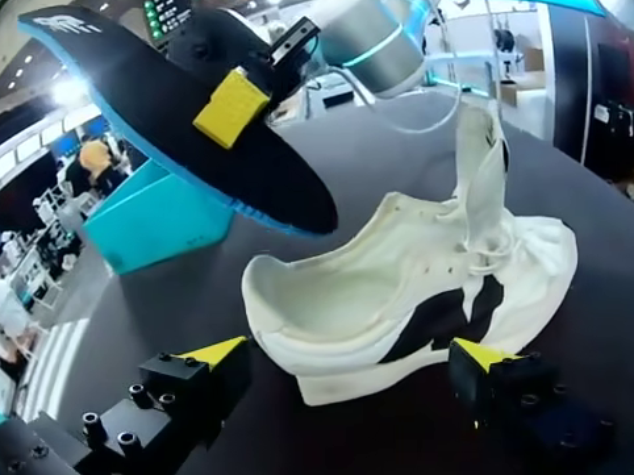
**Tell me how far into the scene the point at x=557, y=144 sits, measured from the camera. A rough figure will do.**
132 cm

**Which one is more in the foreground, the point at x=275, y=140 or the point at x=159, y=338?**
The point at x=275, y=140

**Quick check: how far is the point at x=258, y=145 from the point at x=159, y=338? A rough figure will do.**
32 cm

